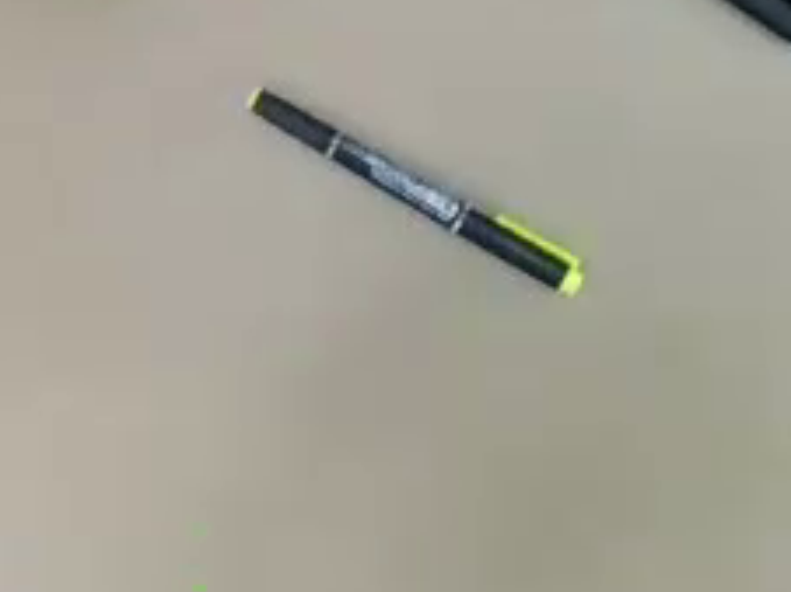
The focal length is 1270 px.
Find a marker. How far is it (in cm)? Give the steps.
Location: (498, 236)
Edges: (252, 96), (584, 284)
Size in the image = √((584 − 252)² + (284 − 96)²) = 382 px
Physical size ≈ 13.5 cm
Distance = focal length × physical size / size in the image = 1270 × 13.5 / 382 = 44.9 cm
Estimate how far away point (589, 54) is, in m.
0.44
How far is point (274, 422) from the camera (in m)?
0.46
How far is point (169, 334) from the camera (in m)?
0.46
